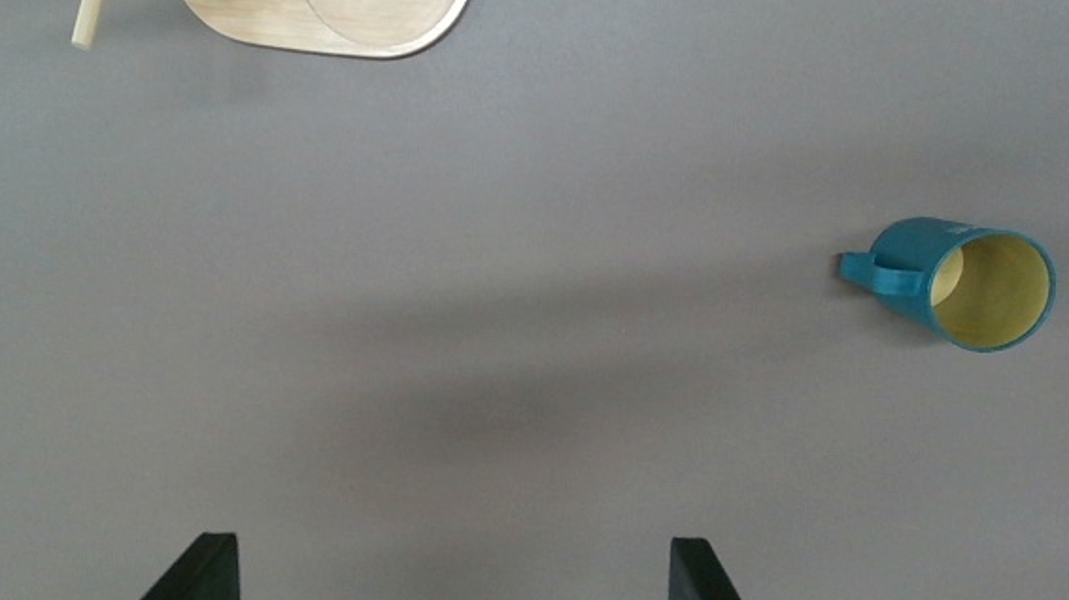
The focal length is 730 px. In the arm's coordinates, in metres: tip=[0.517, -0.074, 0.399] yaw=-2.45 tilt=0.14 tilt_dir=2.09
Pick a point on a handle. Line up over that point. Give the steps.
Handle: at (894, 283)
Spot straight below the gripper: (501, 234)
Gap right in the image ≈ 0.261 m
Gap up in the image ≈ -0.023 m
Image right, in the arm's axes = (cos(yaw), sin(yaw)) = (cos(-2.45), sin(-2.45)) = (-0.770, -0.638)
Image up, in the arm's axes = (-sin(yaw), cos(yaw)) = (0.638, -0.770)
Move = gap right × image right + gap up × image up = 0.261 × (-0.770, -0.638) + (-0.023) × (0.638, -0.770) = (-0.216, -0.149) m
New position = tip + move = (0.517, -0.074) + (-0.216, -0.149) = (0.301, -0.223) m
Distance to move = √((-0.216)² + (-0.149)²) = 0.262 m
Lined up before moving (within 0.02 m)? 0.262 ≥ 0.02, so no
